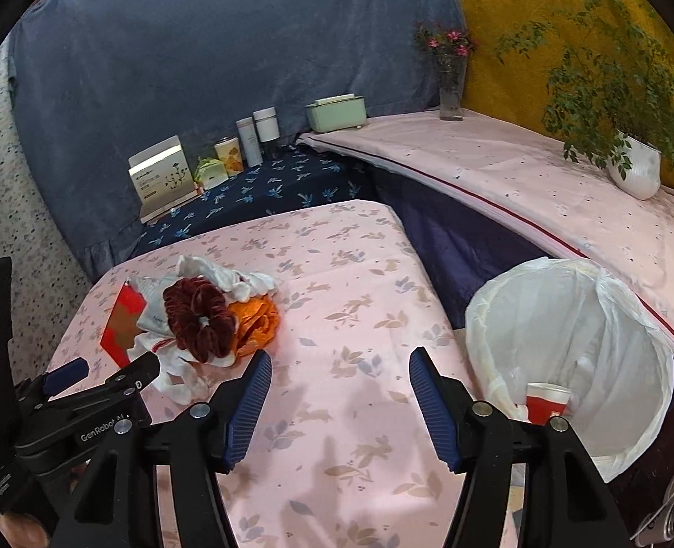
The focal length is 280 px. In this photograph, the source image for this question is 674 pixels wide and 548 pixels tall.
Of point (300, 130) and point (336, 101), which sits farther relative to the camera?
point (300, 130)

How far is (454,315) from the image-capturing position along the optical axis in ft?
2.649

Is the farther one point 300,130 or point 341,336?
point 300,130

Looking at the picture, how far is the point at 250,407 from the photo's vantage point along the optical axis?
86 millimetres

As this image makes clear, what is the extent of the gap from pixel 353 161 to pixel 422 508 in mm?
825

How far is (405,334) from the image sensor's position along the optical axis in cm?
25.1

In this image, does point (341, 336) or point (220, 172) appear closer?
point (341, 336)

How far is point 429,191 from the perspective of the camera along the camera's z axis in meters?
0.684

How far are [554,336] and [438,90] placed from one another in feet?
3.870

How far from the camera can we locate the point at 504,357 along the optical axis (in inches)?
13.94

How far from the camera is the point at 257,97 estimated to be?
2.792 ft

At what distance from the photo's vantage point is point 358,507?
0.144 meters

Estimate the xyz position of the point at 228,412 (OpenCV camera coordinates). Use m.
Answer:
(-0.034, 0.042, 0.074)

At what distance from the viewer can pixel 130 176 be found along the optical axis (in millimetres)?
751

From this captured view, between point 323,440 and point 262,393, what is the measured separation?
0.391 ft

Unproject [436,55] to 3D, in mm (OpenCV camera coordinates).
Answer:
(375, -843, 783)

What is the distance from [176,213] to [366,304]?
0.718 meters

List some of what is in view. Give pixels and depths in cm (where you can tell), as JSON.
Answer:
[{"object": "orange wrapper", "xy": [255, 321], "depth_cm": 26.8}, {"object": "white bag", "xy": [619, 312]}]
